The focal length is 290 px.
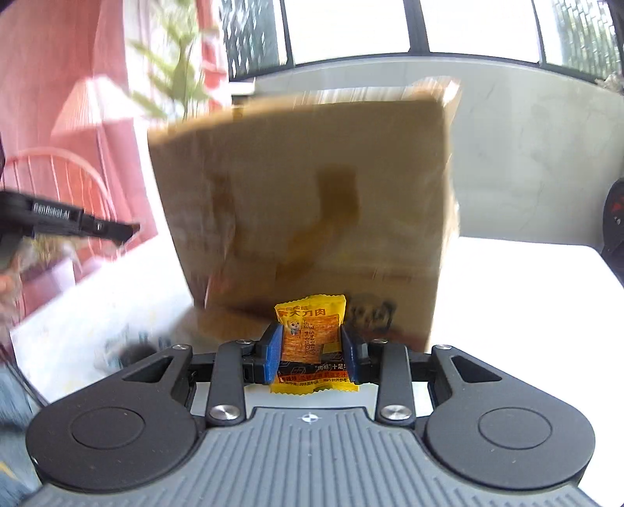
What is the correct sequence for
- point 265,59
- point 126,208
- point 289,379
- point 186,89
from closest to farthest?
point 289,379 → point 126,208 → point 186,89 → point 265,59

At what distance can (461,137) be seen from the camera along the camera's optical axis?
48.69 inches

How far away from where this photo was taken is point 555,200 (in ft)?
3.824

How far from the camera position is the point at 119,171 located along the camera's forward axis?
1.839 ft

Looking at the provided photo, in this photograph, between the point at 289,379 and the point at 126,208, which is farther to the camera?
the point at 126,208

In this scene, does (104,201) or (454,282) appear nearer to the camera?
(454,282)

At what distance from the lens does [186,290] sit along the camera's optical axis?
0.402 metres

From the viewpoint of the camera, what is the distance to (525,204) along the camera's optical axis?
4.118 ft

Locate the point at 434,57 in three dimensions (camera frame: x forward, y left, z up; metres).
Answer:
(1.134, -0.635, 1.034)

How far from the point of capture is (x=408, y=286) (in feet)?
0.661

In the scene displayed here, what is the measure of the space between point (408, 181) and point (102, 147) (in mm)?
666

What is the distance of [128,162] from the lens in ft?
1.900

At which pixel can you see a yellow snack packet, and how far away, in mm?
(312, 343), 127 mm

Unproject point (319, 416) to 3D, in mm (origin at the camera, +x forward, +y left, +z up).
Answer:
(56, -2, -34)

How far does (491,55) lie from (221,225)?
5.570 ft

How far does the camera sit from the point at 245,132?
0.204 m

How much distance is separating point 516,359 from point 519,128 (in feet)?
4.742

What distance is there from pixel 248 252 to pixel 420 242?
0.148 meters
